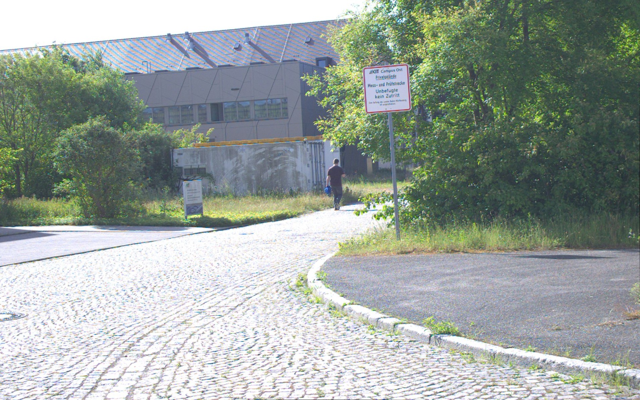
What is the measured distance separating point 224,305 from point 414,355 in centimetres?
451

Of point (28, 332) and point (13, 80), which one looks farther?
point (13, 80)

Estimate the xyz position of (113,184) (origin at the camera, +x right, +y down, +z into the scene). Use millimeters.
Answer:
(-6086, -339, 34024)

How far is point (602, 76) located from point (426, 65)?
3287 millimetres

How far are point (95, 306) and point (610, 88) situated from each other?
32.6ft

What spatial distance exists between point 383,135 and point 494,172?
8.24ft

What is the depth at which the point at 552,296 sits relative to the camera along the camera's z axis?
37.6ft

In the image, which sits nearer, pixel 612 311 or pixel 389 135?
pixel 612 311

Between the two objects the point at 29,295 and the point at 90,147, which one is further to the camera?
the point at 90,147

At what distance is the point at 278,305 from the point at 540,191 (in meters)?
7.82

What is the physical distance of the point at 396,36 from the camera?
71.9 feet

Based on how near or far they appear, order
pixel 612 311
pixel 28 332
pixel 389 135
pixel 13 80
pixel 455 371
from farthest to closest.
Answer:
pixel 13 80 → pixel 389 135 → pixel 28 332 → pixel 612 311 → pixel 455 371

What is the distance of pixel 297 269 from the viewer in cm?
1703

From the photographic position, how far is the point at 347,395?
25.1ft

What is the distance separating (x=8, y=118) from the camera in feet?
179

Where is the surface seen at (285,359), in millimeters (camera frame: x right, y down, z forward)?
(-258, 1299, 9137)

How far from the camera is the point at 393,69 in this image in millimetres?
22500

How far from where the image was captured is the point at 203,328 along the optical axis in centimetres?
1119

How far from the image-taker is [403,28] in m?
21.2

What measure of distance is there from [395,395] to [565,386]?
1.12 meters

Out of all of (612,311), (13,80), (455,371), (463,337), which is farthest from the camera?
(13,80)

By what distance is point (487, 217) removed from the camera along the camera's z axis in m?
18.9

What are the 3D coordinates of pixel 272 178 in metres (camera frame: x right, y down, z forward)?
(-1.88, -0.72, 47.14)
